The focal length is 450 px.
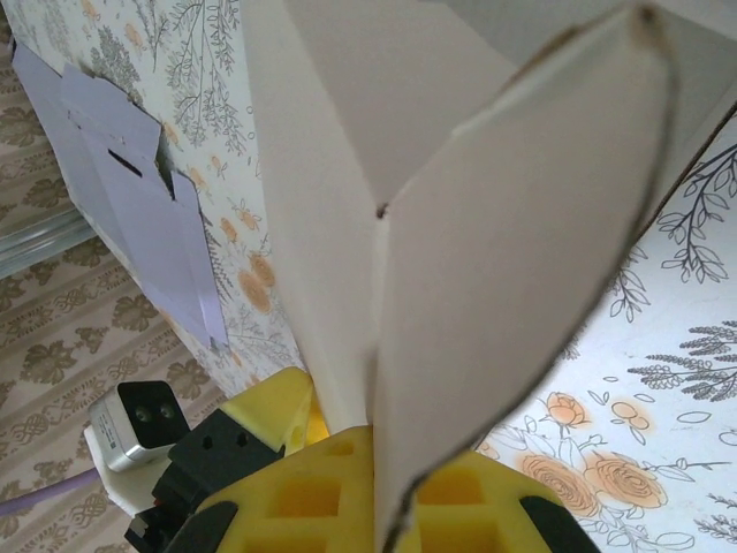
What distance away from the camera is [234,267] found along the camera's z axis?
0.367 metres

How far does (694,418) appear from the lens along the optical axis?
5.92 inches

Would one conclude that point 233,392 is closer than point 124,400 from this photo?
No

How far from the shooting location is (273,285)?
13.01 inches

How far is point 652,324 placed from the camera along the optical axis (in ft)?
0.471

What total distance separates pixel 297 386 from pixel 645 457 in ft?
0.482

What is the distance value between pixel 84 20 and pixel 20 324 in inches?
21.50

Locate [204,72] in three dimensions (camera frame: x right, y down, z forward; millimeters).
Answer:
(-92, -112, 246)

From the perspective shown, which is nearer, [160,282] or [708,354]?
[708,354]

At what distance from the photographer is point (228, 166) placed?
0.933ft

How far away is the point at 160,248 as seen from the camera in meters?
0.449

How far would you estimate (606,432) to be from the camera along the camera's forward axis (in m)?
0.181

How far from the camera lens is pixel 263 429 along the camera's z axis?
0.632ft

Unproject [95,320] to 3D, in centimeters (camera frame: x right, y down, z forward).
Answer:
(-44.3, 7.1, 71.2)

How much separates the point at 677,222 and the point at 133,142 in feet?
1.167

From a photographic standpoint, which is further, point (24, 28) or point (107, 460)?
point (24, 28)

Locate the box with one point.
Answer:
[507,277]

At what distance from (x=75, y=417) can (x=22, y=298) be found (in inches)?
8.13
